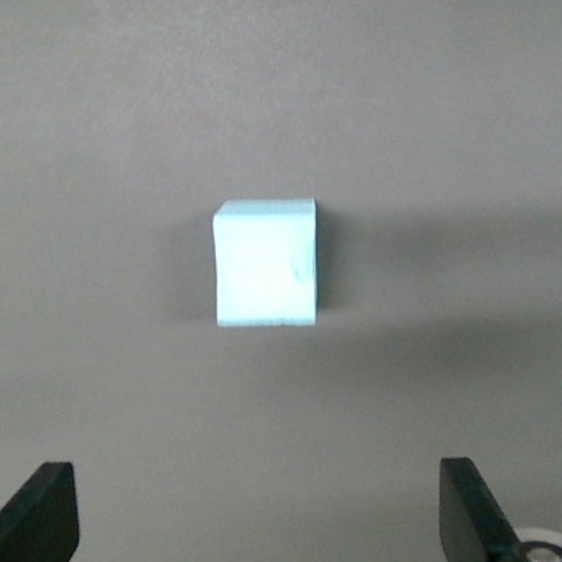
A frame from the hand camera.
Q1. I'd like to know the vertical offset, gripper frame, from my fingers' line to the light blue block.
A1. up: 6.1 cm

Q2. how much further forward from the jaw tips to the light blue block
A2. 19.2 cm

